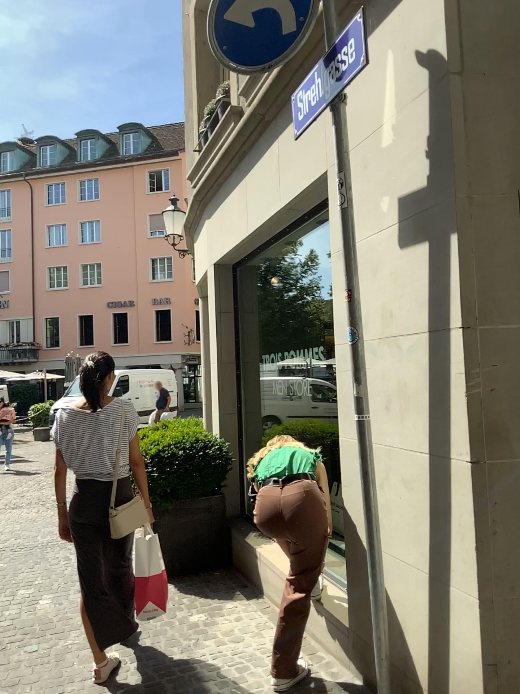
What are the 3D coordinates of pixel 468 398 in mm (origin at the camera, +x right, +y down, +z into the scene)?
(719, 185, 1995)

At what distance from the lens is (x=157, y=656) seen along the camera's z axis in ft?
9.99

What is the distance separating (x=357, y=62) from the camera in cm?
213

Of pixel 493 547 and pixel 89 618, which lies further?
pixel 89 618

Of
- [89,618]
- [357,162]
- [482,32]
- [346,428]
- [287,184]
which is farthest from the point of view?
[287,184]

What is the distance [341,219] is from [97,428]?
170 cm

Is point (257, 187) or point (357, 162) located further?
point (257, 187)

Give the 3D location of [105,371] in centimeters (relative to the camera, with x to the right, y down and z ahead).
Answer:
(-84, 14, 311)

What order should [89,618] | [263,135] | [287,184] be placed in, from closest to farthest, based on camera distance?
[89,618], [287,184], [263,135]

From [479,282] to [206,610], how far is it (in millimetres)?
2837

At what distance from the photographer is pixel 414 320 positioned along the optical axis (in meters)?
2.24

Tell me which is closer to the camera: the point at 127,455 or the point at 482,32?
the point at 482,32

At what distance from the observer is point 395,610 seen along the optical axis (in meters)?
2.42

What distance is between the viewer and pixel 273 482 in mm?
2805

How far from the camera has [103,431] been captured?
308 cm

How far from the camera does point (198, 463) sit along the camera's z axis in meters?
4.64

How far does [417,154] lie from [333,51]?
0.50 meters

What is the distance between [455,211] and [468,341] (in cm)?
46

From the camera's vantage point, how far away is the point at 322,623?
3.16 metres

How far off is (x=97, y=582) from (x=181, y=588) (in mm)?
1371

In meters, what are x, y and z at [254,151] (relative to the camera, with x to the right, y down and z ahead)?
(-0.04, -1.33, 3.96)

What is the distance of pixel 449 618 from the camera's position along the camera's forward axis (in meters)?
2.07

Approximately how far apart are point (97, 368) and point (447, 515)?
1925 millimetres
